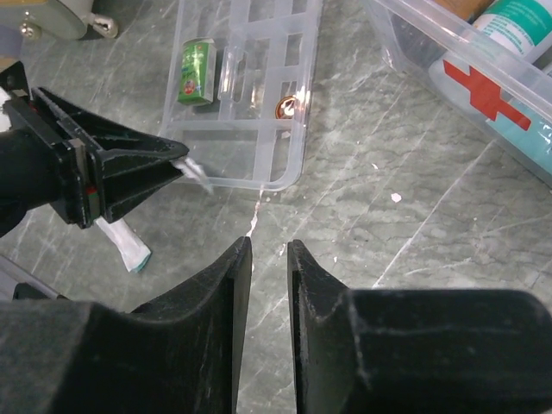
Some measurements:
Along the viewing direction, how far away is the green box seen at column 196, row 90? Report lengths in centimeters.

~33.0 cm.

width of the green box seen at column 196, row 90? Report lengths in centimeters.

~3.4 cm.

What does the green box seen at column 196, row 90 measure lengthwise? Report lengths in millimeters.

~65 mm.

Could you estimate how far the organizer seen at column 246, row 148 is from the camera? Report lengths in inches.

~12.8 in.

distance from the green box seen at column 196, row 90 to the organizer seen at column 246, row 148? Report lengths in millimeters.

~76 mm.

